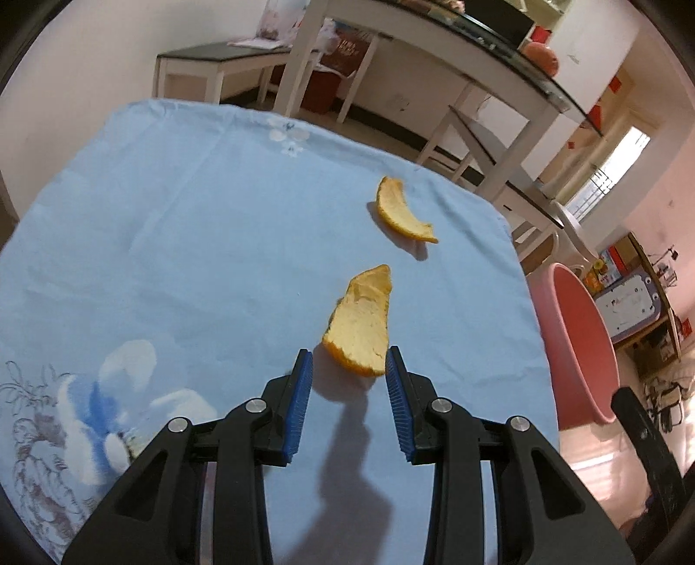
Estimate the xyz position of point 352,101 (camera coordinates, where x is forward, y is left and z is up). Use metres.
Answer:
(1.486, -0.028, 1.246)

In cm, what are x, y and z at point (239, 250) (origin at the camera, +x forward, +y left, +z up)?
(16.1, 7.0, 2.3)

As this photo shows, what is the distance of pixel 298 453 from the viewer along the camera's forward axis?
110mm

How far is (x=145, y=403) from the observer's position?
93mm

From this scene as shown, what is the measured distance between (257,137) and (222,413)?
0.24m

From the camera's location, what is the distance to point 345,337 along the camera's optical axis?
142mm

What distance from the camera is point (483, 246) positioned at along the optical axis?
26.3 centimetres

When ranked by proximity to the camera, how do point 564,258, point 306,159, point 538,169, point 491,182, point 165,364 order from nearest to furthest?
point 165,364
point 306,159
point 491,182
point 564,258
point 538,169

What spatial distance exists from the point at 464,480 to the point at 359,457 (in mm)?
86

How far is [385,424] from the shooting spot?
0.438 ft

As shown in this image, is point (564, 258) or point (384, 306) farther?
point (564, 258)

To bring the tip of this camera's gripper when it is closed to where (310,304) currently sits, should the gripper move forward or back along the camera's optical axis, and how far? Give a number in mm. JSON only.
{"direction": "forward", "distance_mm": 30}

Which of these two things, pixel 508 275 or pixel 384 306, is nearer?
pixel 384 306

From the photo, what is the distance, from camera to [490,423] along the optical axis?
7.0 cm

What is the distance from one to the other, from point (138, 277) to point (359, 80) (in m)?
1.70

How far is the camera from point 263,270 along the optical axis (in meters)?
0.16

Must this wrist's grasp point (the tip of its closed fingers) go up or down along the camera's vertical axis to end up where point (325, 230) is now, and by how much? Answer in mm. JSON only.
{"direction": "up", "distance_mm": 76}

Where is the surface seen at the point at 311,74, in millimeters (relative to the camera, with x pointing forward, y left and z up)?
(1216, 224, 1265)

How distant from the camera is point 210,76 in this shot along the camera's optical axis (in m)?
0.54

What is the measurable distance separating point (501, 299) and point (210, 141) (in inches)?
12.65

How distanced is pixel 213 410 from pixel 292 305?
76 millimetres

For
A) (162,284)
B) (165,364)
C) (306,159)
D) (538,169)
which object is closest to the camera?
(165,364)

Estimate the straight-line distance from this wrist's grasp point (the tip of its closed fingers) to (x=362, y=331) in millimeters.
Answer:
21

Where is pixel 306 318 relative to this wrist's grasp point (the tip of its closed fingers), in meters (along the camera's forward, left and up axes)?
(0.024, 0.025, 0.016)

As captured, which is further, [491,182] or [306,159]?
[491,182]

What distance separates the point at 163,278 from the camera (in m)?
0.13

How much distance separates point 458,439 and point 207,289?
14.3 cm
